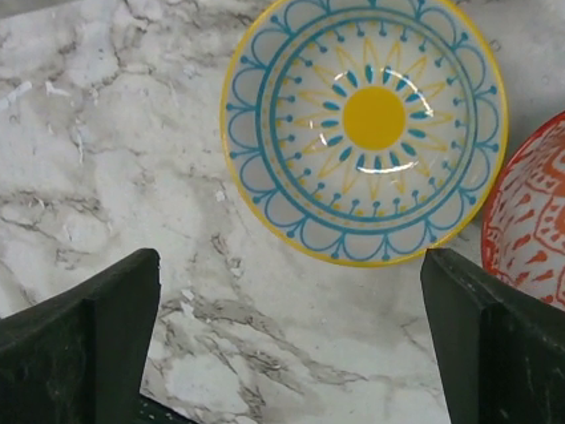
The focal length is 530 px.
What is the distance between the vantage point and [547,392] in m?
0.07

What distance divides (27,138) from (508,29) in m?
0.30

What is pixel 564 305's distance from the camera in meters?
0.23

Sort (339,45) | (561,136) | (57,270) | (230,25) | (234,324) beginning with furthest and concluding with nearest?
(57,270) > (234,324) > (230,25) > (339,45) > (561,136)

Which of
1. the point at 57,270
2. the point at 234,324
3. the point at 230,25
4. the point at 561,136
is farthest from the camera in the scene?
the point at 57,270

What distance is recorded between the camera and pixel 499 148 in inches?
7.73

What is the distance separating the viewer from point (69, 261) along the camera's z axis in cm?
35.8

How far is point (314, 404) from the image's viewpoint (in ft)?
1.03

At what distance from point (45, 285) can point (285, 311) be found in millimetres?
176

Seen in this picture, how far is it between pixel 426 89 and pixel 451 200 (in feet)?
0.19

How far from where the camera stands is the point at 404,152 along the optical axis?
253 mm

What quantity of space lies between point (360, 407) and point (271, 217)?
13.7cm

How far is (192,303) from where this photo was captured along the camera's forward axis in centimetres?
33.0

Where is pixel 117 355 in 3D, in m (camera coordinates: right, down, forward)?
(-0.036, 0.031, 0.116)

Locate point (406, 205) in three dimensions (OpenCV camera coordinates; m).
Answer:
(0.059, -0.003, 0.247)

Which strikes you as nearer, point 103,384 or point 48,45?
point 103,384

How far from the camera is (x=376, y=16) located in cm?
22.3

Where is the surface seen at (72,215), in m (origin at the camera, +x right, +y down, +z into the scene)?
(-0.137, 0.002, 0.350)

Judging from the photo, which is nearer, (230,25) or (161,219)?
(230,25)

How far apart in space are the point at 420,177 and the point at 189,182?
13.8cm

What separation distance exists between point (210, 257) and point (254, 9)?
144 millimetres

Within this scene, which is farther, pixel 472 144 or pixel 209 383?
pixel 209 383

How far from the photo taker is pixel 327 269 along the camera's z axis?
293 mm
